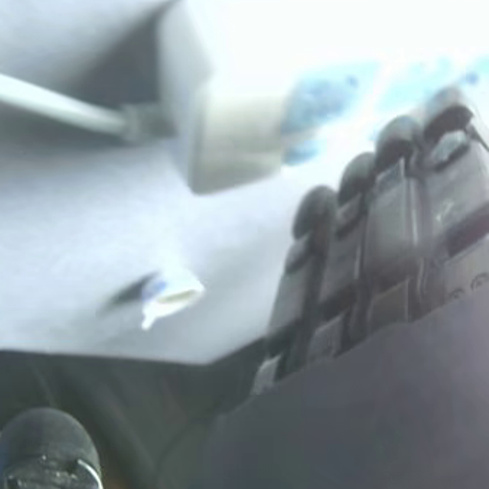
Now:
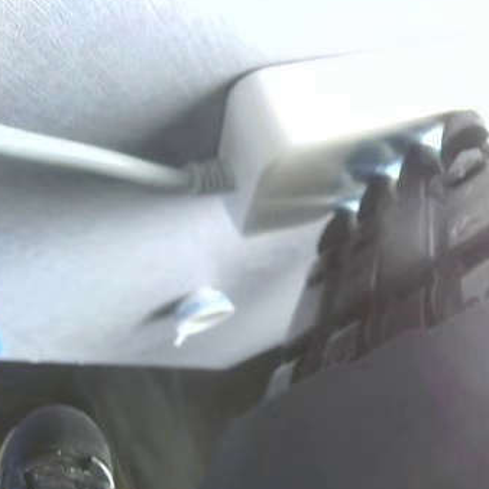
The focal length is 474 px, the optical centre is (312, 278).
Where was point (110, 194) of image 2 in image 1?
[47, 146]
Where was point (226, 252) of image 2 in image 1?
[187, 223]
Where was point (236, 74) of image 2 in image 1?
[164, 1]
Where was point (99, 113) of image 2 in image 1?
[18, 43]
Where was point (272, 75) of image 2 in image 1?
[204, 1]
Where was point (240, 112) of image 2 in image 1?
[173, 42]
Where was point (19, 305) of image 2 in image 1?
out of view
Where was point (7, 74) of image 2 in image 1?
out of view
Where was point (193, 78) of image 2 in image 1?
[118, 4]
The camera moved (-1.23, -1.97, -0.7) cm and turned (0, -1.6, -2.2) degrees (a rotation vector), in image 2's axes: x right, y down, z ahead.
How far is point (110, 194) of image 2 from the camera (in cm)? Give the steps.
Same point in image 1: (47, 146)
Lens distortion: small
With the camera's turn undone = (47, 146) rotated by (0, 1.6, 2.2) degrees = (69, 138)
Disparity in y = 138 - 194 = -56 px
Pixels from centre = 138 - 278 = -140 px
Depth = (focal length · move down - pixels from centre · move ahead) / disparity = (474 · (-1.97) - (-140) · (-0.7)) / (-56) = (-933.78 - 98) / (-56) = -1031.78 / (-56) = 18.4 cm
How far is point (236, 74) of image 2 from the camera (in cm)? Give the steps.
Same point in image 1: (164, 1)
Lens distortion: small
With the camera's turn undone = (164, 1) rotated by (0, 1.6, 2.2) degrees = (189, -2)
Disparity in y = -2 - 74 = -76 px
Pixels from centre = -2 - 278 = -280 px
Depth = (focal length · move down - pixels from centre · move ahead) / disparity = (474 · (-1.97) - (-280) · (-0.7)) / (-76) = (-933.78 - 196) / (-76) = -1129.78 / (-76) = 14.9 cm
